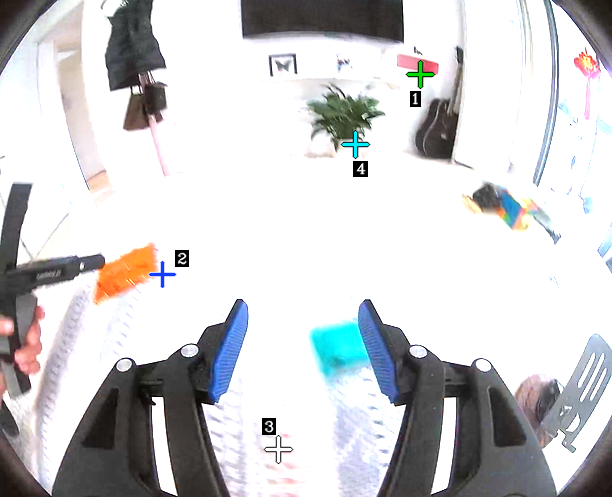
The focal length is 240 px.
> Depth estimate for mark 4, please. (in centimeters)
The depth is 137.9 cm.
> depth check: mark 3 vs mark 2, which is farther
Mark 2 is more distant.
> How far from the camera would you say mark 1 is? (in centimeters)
113.5 cm from the camera.
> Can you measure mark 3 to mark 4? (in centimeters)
Just about 153.1 cm.
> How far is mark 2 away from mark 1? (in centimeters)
Around 178.8 cm, point to point.
